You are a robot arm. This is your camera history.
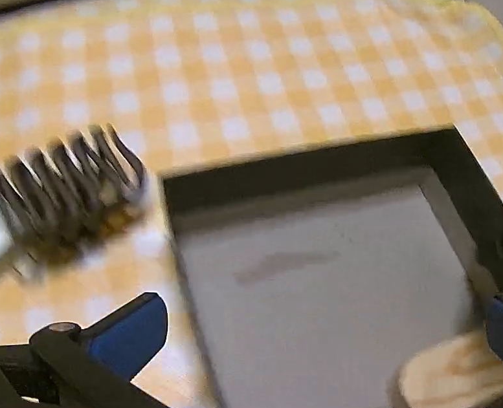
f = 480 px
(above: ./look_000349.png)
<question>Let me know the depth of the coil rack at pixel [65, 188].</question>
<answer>~27.2 centimeters</answer>
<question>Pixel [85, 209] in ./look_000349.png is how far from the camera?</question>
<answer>~27.4 centimeters</answer>
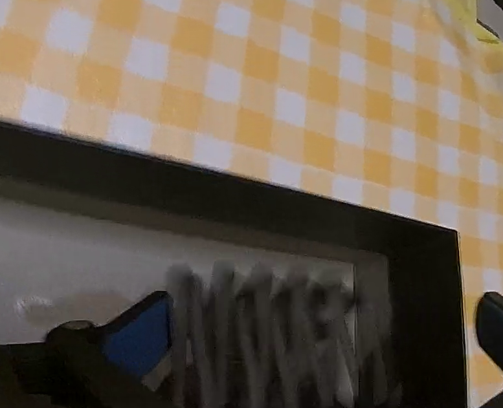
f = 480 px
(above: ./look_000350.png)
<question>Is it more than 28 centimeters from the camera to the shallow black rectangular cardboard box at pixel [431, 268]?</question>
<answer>nope</answer>
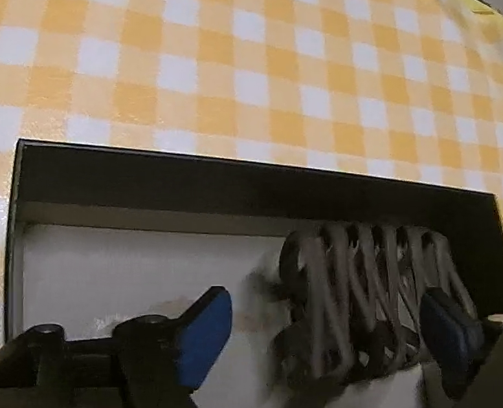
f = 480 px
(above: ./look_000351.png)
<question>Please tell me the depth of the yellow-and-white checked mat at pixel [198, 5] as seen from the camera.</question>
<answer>~23.6 centimeters</answer>
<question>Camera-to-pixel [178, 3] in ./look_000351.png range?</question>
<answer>~23.0 centimeters</answer>
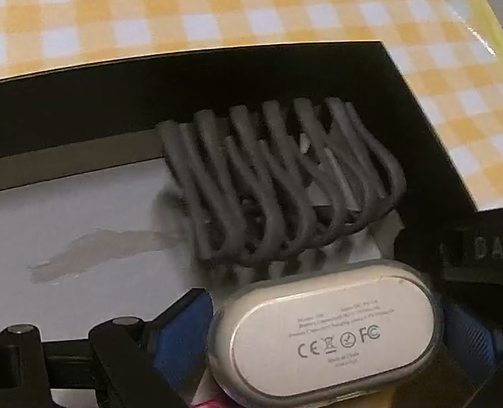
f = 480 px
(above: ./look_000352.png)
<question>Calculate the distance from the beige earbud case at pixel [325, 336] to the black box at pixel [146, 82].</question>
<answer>~10.6 centimeters</answer>
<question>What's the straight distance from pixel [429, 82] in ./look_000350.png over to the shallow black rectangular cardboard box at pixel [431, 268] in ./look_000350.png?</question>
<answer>~15.1 centimeters</answer>
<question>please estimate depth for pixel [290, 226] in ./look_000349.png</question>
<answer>~32.0 centimeters</answer>
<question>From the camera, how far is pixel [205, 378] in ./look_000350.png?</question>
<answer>~17.9 centimeters</answer>
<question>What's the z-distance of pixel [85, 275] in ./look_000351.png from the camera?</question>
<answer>~17.6 centimeters</answer>
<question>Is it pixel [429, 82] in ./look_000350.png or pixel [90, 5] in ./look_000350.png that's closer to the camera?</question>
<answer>pixel [90, 5] in ./look_000350.png</answer>
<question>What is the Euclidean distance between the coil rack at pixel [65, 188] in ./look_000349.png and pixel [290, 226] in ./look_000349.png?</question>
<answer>~14.6 centimeters</answer>
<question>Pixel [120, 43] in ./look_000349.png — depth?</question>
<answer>~38.0 centimeters</answer>
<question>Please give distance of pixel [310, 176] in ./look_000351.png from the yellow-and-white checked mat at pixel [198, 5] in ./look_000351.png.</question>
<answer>~13.0 centimeters</answer>
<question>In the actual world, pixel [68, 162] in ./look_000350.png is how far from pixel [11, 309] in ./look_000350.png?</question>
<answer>~6.4 centimeters</answer>
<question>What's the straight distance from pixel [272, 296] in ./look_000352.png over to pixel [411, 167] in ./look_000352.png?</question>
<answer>~9.2 centimeters</answer>
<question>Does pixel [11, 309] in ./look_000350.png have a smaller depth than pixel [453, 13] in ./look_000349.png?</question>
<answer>yep</answer>
